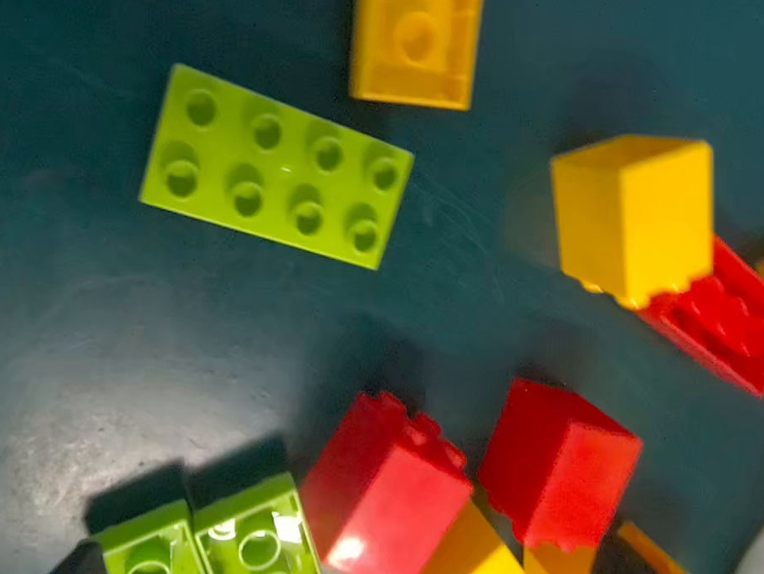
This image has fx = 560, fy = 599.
Operator: Tell me how long the long lime green lego @ (249, 166) is, end to end. Roughly is fine.
Robot: 62 millimetres
